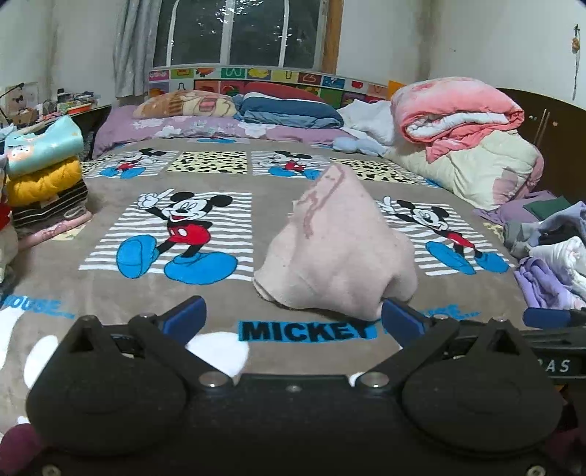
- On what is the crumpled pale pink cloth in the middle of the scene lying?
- The crumpled pale pink cloth is lying on a blanket printed with cartoon mice.
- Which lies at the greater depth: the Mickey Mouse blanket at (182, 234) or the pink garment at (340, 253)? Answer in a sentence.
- I think the Mickey Mouse blanket.
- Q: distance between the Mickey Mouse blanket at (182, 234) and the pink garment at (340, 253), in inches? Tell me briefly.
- Best guess: 11.7 inches.
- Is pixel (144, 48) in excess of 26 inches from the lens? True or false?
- True
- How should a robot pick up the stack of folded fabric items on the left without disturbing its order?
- It should support the stack from beneath and lift it slowly while keeping it level.
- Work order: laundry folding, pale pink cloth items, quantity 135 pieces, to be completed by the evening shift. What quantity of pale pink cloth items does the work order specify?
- 135 pieces
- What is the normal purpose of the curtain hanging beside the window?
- Blocking light and providing privacy
